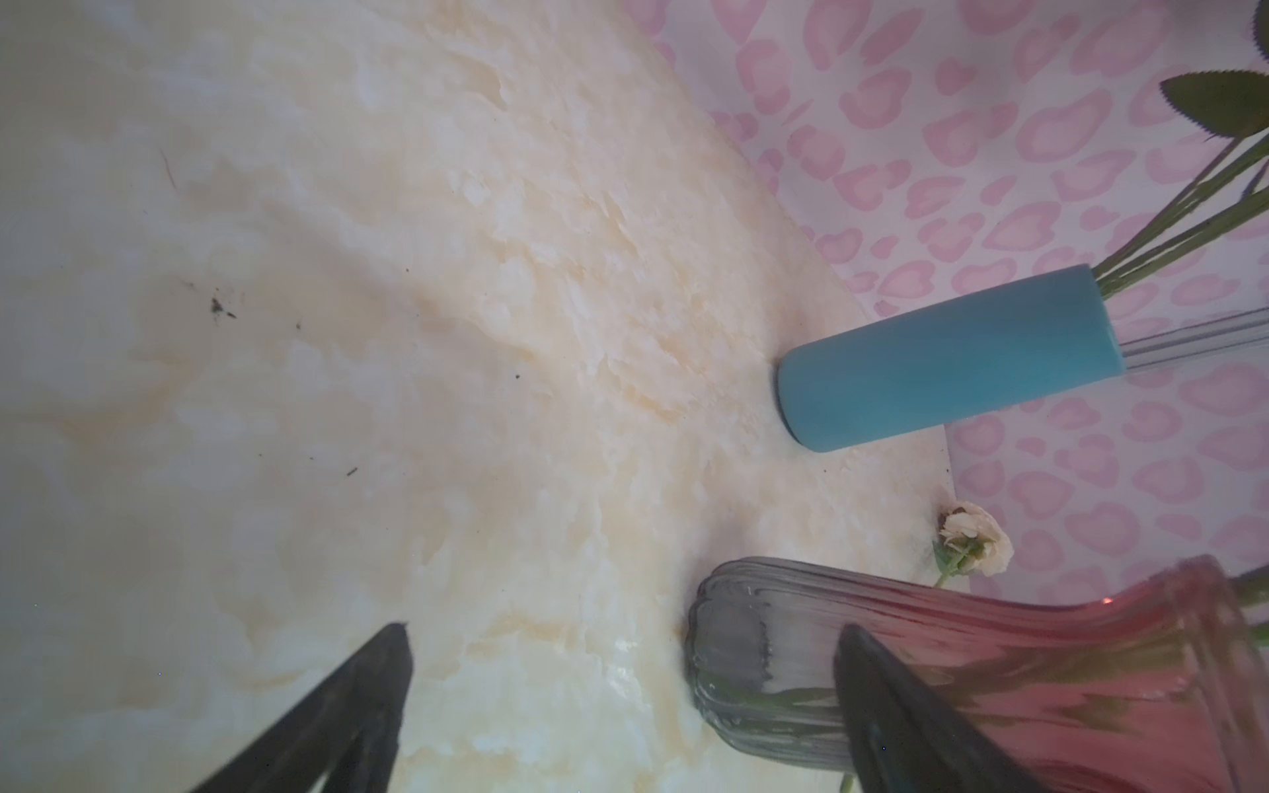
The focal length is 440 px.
the blue cylinder vase at 1015,342 depth (from camera): 11.6 inches
the blue cylinder vase at 1015,342 span across: 3.3 inches
